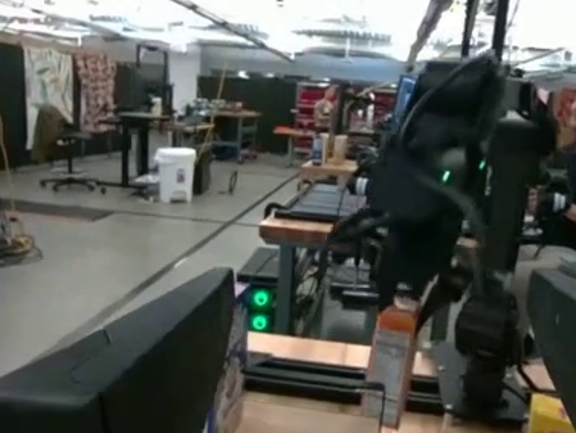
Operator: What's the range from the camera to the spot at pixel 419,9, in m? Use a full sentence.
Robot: The spot at pixel 419,9 sits 5.16 m from the camera.
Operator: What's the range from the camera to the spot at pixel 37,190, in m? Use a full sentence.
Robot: The spot at pixel 37,190 sits 5.79 m from the camera.
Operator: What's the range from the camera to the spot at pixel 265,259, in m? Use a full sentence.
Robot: The spot at pixel 265,259 sits 2.53 m from the camera.
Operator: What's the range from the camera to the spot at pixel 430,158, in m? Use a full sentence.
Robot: The spot at pixel 430,158 sits 0.39 m from the camera.
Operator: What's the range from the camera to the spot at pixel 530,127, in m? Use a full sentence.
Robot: The spot at pixel 530,127 sits 0.57 m from the camera.
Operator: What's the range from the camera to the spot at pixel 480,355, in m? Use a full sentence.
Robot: The spot at pixel 480,355 sits 0.68 m from the camera.
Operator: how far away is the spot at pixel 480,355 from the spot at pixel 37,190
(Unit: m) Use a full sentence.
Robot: The actual distance between the spot at pixel 37,190 and the spot at pixel 480,355 is close to 5.95 m.
